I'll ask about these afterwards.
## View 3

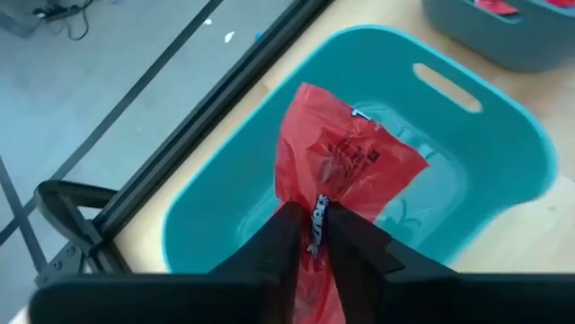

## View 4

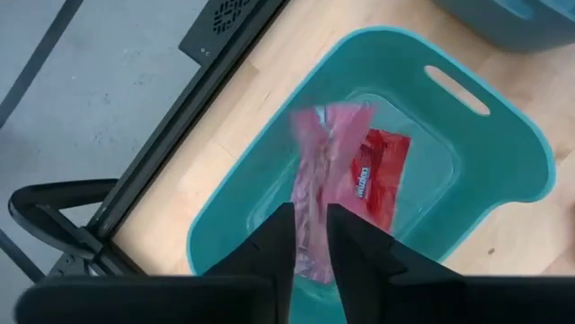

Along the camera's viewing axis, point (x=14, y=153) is one thousand two hundred ninety-five millimetres out.
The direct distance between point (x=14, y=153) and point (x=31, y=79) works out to three hundred forty millimetres.
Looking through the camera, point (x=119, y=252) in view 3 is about two hundred eighty-seven millimetres away.
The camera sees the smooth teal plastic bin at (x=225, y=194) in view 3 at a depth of two hundred nineteen millimetres.
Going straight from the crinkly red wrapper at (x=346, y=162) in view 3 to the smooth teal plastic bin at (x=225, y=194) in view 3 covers one hundred thirty-four millimetres.
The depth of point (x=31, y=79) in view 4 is one thousand two hundred sixty-six millimetres.
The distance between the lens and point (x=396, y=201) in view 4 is two hundred forty-two millimetres.
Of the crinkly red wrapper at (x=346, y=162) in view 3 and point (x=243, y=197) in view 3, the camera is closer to the crinkly red wrapper at (x=346, y=162) in view 3.
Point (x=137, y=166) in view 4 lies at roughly two hundred sixty-three millimetres from the camera.
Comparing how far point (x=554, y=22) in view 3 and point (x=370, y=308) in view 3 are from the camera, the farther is point (x=554, y=22) in view 3.
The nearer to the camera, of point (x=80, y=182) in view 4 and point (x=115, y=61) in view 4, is point (x=80, y=182) in view 4.
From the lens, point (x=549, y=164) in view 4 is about one hundred fifty-five millimetres away.
